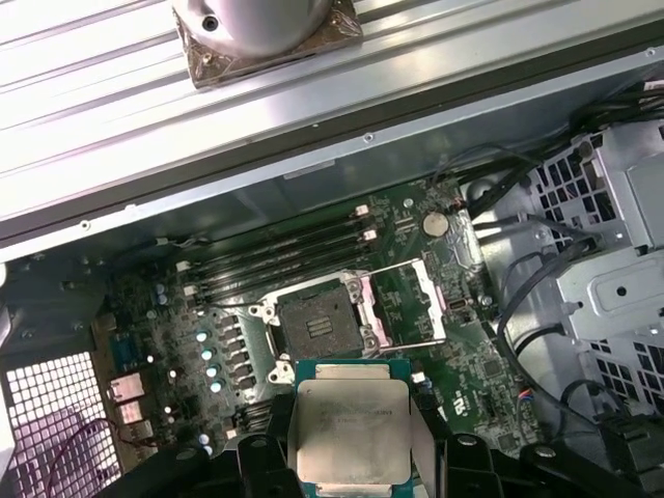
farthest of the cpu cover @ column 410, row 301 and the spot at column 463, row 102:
cpu cover @ column 410, row 301
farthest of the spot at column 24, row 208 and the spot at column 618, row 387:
spot at column 24, row 208
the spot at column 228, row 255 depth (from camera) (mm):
336
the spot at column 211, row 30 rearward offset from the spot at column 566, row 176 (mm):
48
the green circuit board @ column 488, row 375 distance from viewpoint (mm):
326
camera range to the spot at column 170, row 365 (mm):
330
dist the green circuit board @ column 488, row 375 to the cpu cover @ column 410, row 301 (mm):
85
